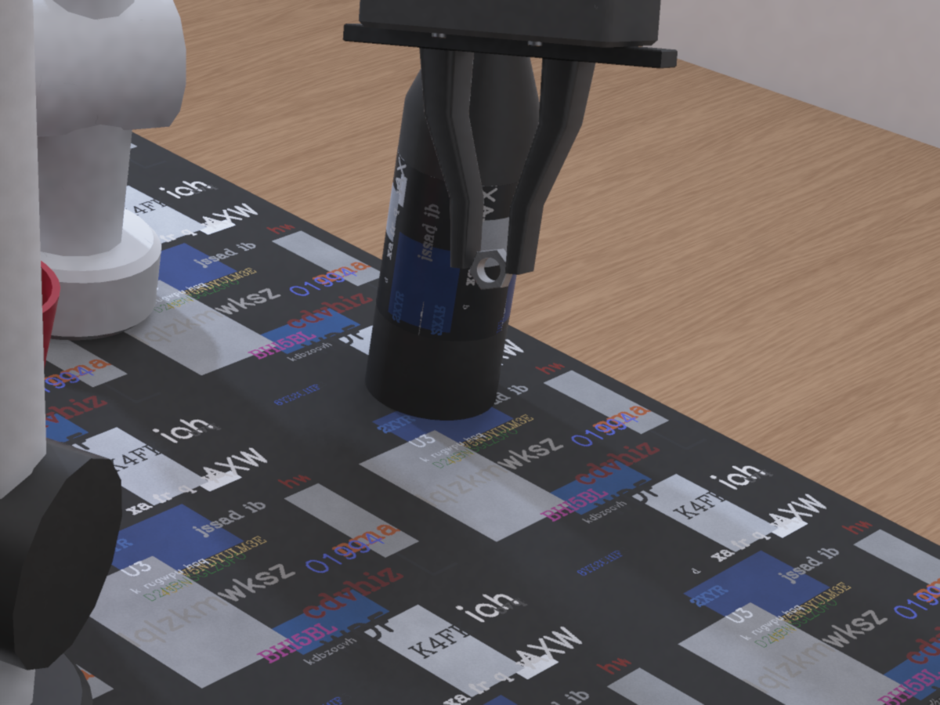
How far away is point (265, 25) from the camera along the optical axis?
4.204m

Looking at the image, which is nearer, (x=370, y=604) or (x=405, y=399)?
(x=370, y=604)

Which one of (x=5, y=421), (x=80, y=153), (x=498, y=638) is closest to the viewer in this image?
(x=5, y=421)

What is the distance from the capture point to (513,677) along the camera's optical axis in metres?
1.161

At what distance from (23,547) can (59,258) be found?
393 millimetres

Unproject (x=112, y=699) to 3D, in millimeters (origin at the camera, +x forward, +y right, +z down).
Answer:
(1111, -132, 128)

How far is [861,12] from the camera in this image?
4145 millimetres

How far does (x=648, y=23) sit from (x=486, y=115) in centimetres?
26.8

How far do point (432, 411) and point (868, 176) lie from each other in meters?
2.766

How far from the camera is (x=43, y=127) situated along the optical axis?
1307mm

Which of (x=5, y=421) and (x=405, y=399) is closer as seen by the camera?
(x=5, y=421)

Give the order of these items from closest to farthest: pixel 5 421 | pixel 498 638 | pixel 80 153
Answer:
pixel 5 421, pixel 498 638, pixel 80 153

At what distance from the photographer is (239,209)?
149.8 cm

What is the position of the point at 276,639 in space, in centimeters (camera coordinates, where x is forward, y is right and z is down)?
(116.2, -7.4, 11.1)

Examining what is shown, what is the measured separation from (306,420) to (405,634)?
16.9 centimetres

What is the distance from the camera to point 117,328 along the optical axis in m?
1.356

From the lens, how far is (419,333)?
4.319 feet

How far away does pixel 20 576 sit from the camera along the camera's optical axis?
0.968 meters

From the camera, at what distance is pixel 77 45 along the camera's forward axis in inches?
51.02

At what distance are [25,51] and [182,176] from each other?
2.081 feet

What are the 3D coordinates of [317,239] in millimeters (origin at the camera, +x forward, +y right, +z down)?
(1481, -75, -56)

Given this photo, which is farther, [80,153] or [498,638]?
[80,153]

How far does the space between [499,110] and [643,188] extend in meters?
2.630
